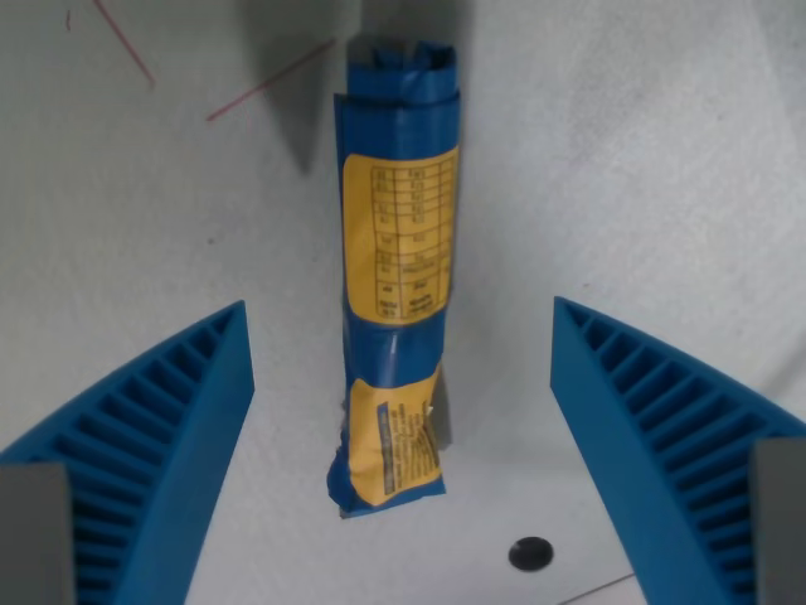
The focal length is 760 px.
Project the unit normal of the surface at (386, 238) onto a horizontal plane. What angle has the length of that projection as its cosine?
Roughly 69°
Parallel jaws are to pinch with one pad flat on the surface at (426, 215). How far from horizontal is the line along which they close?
Roughly 65°
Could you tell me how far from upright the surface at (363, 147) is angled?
Roughly 48°
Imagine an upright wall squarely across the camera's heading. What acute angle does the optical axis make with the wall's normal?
Roughly 64°
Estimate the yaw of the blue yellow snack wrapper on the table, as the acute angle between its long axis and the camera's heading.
Roughly 2°
